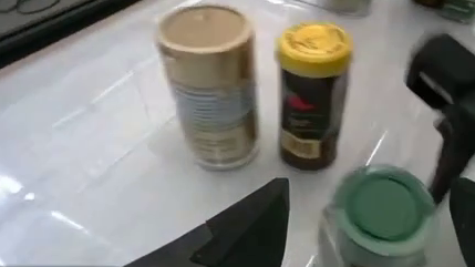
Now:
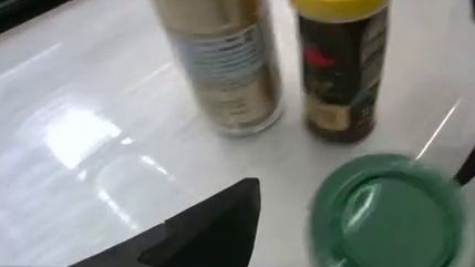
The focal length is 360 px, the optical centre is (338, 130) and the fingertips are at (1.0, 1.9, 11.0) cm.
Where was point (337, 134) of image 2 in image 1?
[309, 163]
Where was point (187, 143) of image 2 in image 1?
[181, 175]
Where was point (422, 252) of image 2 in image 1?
[400, 223]
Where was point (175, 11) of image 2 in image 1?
[186, 70]
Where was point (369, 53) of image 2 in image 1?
[336, 100]
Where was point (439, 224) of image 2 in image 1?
[407, 206]
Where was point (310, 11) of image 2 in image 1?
[295, 69]
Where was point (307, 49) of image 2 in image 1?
[288, 96]
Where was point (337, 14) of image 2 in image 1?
[316, 72]
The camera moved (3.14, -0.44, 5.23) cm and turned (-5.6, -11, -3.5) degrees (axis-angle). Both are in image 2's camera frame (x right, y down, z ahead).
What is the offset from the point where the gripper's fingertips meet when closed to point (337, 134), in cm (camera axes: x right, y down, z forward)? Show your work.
Same point in image 1: (309, 163)
Lens distortion: small
Corrected for the turn = (309, 163) rotated by (5.6, 11, 3.5) degrees = (377, 128)
Disparity in x = 377 − 337 = 40 px
Pixels from centre = 377 − 338 = 39 px
Depth = (focal length × move right − pixels from centre × move ahead) / disparity = (360 × 3.14 − 39 × 5.23) / 40 = (1130.4 − 203.97) / 40 = 926.43 / 40 = 23.2 cm
Right of the camera = (x − centre x) × depth / focal length = (337 − 338) × 23.2 / 360 = -0.1 cm
Down from the camera = (y − centre y) × depth / focal length = (134 − 130) × 23.2 / 360 = 0.3 cm
From the fingertips = (right, down, depth) − fingertips = (-0.1, 0.3, 23.2) − (1.0, 1.9, 11.0) = (-1.1, -1.6, 12.2) cm
Between the fingers? no
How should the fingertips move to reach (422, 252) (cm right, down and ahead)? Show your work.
Same point in image 1: (400, 223)
Lens distortion: small
Corrected for the turn = (400, 223) rotated by (5.6, 11, 3.5) degrees = (467, 196)
Disparity in y = 196 − 252 = -56 px
Pixels from centre = 196 − 130 = 66 px
Depth = (focal length × move down − pixels from centre × move ahead) / disparity = (360 × (-0.44) − 66 × 5.23) / (-56) = (-158.4 − 345.18) / (-56) = -503.58 / (-56) = 9.0 cm
Right of the camera = (x − centre x) × depth / focal length = (422 − 338) × 9.0 / 360 = 2.1 cm
Down from the camera = (y − centre y) × depth / focal length = (252 − 130) × 9.0 / 360 = 3.0 cm
From the fingertips = (right, down, depth) − fingertips = (2.1, 3.0, 9.0) − (1.0, 1.9, 11.0) = (1.1, 1.1, -2.0) cm
Between the fingers? yes
